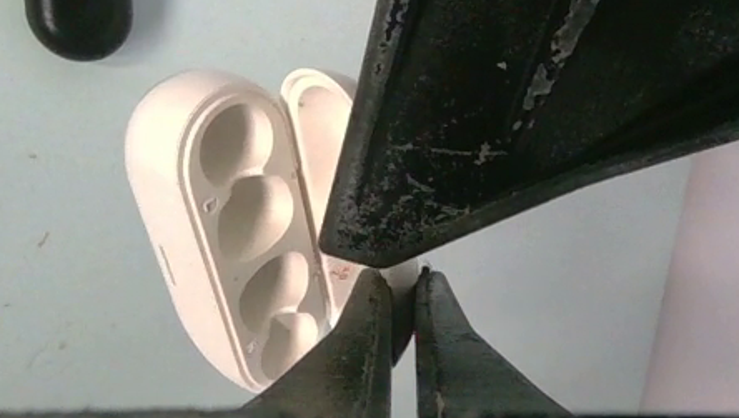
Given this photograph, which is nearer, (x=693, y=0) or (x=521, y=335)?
(x=693, y=0)

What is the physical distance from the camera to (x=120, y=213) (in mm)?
328

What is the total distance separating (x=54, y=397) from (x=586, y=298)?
0.357 meters

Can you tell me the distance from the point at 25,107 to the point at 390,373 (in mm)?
260

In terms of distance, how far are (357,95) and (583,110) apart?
0.033m

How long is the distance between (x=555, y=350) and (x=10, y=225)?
364 millimetres

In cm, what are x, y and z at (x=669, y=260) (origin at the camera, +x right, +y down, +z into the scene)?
(24.5, 4.2, 56.9)

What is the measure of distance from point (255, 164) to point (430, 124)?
0.108 ft

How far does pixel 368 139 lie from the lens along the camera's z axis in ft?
0.350

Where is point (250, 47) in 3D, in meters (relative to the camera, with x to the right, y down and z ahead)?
(-0.056, -0.077, 0.345)

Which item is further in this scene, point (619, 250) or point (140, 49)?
point (619, 250)

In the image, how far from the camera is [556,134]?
10.3 cm

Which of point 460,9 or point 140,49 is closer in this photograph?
point 460,9

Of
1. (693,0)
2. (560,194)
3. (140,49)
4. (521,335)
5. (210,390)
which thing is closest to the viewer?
(693,0)

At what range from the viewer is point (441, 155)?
107 mm

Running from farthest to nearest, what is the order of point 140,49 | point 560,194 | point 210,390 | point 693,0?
1. point 210,390
2. point 140,49
3. point 560,194
4. point 693,0

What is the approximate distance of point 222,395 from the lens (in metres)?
0.375

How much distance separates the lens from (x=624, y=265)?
1.763ft

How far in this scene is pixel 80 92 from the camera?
30.9 centimetres

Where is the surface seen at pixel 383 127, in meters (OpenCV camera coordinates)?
(0.002, -0.012, 0.105)

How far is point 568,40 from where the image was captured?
92 millimetres

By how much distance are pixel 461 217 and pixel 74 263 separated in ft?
0.833

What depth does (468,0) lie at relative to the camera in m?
0.091
